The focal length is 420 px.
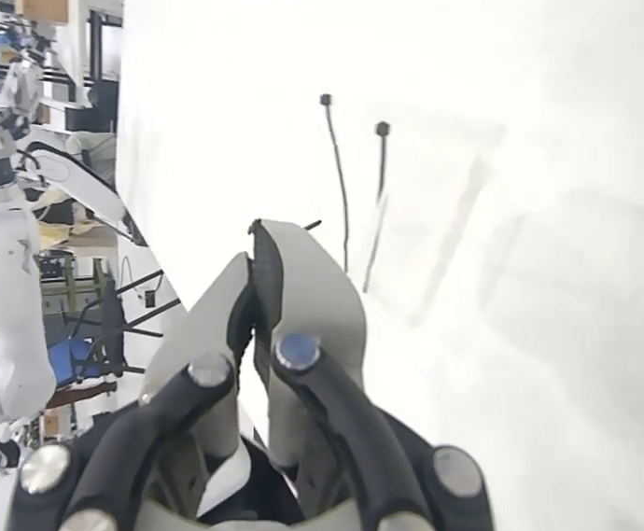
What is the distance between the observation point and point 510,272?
16.0cm

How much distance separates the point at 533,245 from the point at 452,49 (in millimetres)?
87

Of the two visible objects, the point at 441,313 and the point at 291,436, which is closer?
the point at 291,436

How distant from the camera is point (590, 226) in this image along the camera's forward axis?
136 millimetres

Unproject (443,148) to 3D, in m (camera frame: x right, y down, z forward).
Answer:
(0.051, -0.050, 0.180)

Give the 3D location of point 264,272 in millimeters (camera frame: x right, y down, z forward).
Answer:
(-16, 2, 113)

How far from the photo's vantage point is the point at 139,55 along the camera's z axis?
1.931ft

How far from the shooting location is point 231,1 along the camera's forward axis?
1.110 ft

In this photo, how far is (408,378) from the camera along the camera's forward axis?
0.21m

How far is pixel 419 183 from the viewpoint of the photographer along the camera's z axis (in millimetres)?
192

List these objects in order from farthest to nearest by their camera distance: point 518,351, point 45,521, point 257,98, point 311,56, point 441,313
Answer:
point 257,98
point 311,56
point 441,313
point 518,351
point 45,521

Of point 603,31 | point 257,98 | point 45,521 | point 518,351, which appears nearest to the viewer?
point 45,521

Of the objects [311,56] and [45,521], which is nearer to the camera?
[45,521]

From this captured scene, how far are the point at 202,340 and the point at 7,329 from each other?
2.344ft

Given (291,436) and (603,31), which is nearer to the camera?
(291,436)

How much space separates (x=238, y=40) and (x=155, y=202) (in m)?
0.33

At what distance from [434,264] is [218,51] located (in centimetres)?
30.5

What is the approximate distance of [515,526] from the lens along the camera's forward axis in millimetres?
164

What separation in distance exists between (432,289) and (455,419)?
0.06 metres

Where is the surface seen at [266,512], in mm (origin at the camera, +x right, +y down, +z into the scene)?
(-70, 301, 513)

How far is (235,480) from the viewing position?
1.702ft

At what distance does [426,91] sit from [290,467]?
16.1cm

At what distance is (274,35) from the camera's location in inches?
11.32
